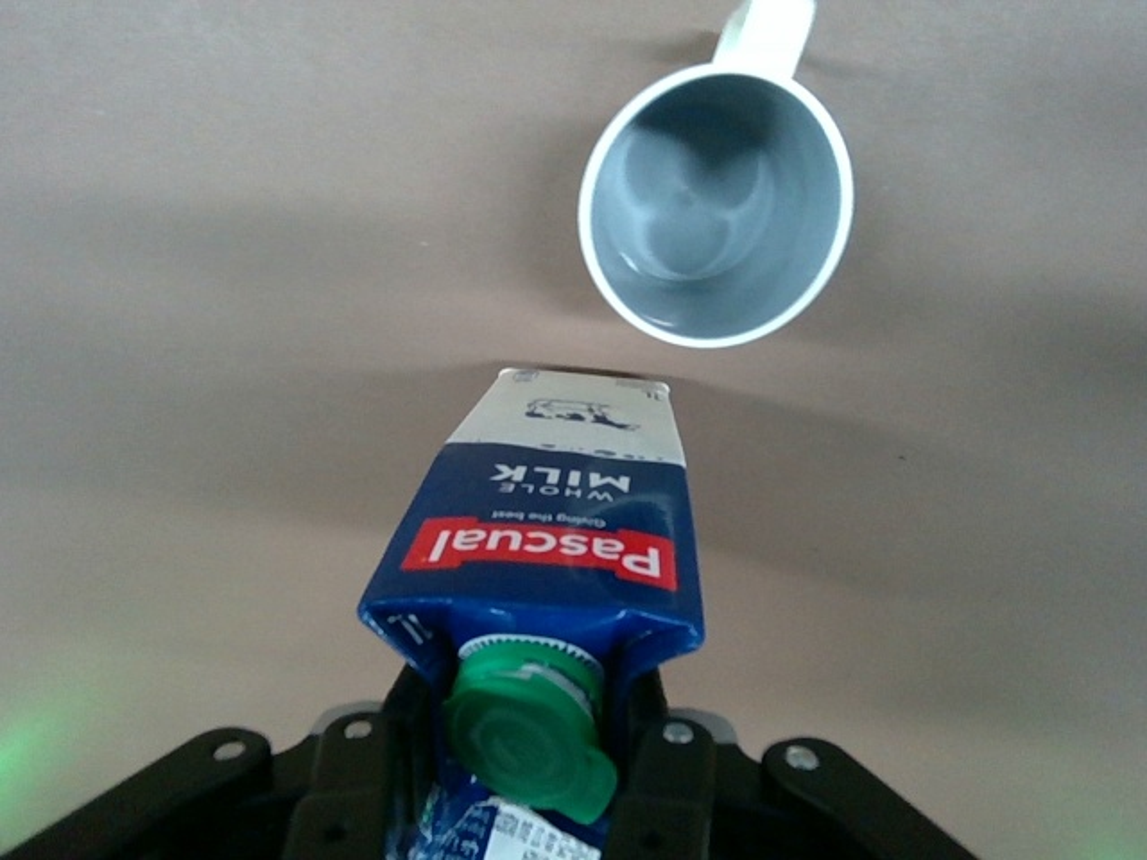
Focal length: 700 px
The green cap — how wide is it in reality?
That'd be about 28 millimeters.
which is deeper the cup or the green cap
The farther one is the cup.
Measure the straight-line distance from the cup at (714, 205) to the green cap at (524, 703).
Around 236 millimeters.
